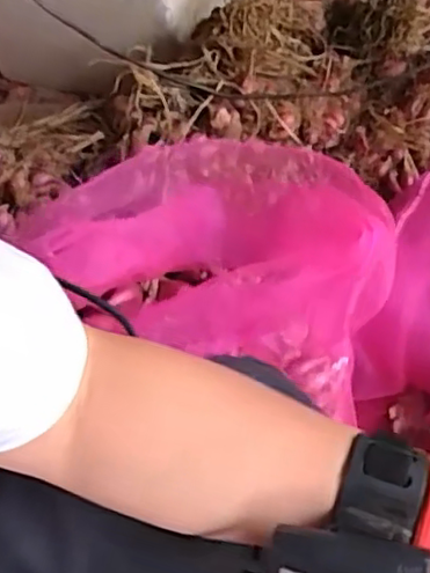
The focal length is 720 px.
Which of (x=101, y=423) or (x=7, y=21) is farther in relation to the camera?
(x=7, y=21)

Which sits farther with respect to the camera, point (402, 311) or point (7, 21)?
point (7, 21)

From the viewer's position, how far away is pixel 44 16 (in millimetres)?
1406

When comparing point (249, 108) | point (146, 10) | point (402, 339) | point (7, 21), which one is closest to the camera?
point (402, 339)

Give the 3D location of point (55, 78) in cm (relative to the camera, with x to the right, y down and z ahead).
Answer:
(-33.4, -43.7, 149.7)

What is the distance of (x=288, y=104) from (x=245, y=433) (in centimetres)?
73.9

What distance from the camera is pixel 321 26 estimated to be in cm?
112.6

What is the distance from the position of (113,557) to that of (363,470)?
152mm

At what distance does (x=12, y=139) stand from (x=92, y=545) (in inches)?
37.36

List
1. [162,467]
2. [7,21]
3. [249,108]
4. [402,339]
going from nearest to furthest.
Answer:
[162,467] < [402,339] < [249,108] < [7,21]

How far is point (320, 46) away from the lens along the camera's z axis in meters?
1.112

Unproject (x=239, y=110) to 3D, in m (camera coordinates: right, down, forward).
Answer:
(0.035, -0.254, 1.020)

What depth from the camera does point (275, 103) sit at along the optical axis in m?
1.001

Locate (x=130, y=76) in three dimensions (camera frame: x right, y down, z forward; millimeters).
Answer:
(-126, -315, 1067)

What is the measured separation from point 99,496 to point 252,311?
0.269 metres

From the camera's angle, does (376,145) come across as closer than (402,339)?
No

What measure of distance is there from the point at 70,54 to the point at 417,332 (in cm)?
94.9

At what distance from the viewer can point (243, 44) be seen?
42.16 inches

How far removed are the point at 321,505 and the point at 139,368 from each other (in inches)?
4.29

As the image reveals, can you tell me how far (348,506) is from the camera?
13.38 inches

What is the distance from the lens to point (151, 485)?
1.150 feet

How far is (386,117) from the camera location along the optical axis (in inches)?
40.26

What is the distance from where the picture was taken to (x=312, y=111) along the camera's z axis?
1028 millimetres
